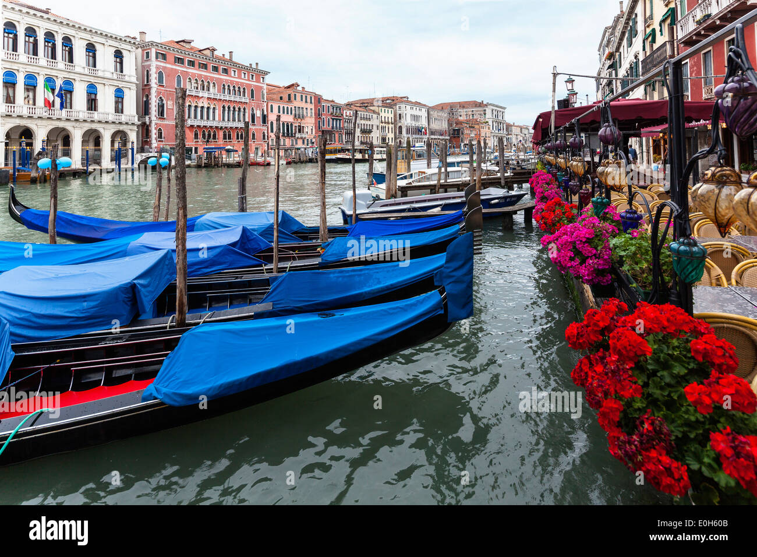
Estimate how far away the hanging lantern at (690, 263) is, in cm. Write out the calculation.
Edge pixels: (690, 237), (690, 283)
True size ≈ 18.1 cm
Apparent size = 283 − 237 = 46 px
Focal length ≈ 500 px
Distance from the camera = focal length × true size / apparent size = 500 × 18.1 / 46 = 196.7 cm
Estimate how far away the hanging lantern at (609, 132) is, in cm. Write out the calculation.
Edge pixels: (597, 134), (622, 134)
True size ≈ 18.4 cm
Apparent size = 622 − 597 = 25 px
Distance from the camera = focal length × true size / apparent size = 500 × 18.4 / 25 = 368.0 cm
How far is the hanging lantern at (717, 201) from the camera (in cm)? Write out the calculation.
Edge pixels: (722, 165), (722, 237)
True size ≈ 24.8 cm
Apparent size = 237 − 165 = 72 px
Distance from the camera = focal length × true size / apparent size = 500 × 24.8 / 72 = 172.2 cm
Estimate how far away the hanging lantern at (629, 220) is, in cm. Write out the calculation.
Edge pixels: (629, 208), (629, 232)
True size ≈ 15.7 cm
Apparent size = 232 − 208 = 24 px
Distance from the camera = focal length × true size / apparent size = 500 × 15.7 / 24 = 327.1 cm
